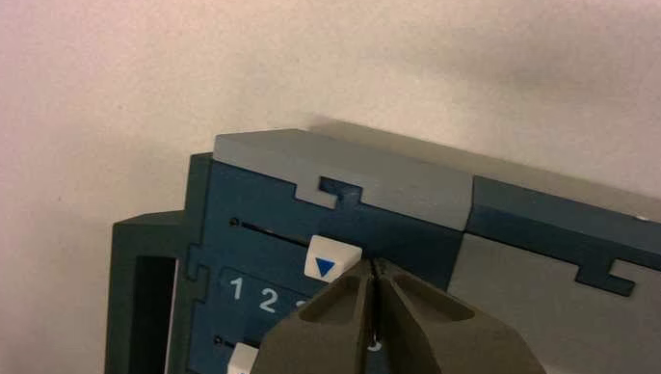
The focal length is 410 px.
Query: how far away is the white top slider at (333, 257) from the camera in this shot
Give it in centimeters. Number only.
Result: 14.6
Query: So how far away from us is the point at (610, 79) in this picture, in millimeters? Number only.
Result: 187
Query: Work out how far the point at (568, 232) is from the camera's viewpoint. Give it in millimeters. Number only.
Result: 125
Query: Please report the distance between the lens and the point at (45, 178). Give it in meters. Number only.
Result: 0.318
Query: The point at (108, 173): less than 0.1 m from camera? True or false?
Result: False.
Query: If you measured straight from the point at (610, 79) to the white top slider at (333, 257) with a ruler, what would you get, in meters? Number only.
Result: 0.155
